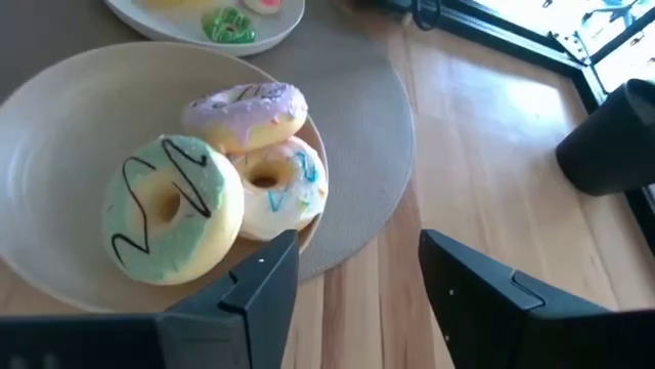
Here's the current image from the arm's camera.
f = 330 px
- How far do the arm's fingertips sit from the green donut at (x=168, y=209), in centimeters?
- About 12.3 cm.
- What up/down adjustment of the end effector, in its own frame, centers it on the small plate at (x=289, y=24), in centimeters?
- The gripper should go 9.2 cm up.
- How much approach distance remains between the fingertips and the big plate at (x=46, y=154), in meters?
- Estimated 0.101 m.
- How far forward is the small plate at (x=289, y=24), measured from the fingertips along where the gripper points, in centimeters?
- That'd be 27.5 cm.
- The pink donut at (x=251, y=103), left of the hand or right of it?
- The pink donut at (x=251, y=103)? left.
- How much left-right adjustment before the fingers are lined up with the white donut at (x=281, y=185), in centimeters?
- Close to 4.4 cm to the left.
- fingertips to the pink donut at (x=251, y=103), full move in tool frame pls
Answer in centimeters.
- Move 6.0 cm to the left, 3.3 cm up and 10.9 cm forward.
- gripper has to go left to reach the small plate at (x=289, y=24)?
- Yep
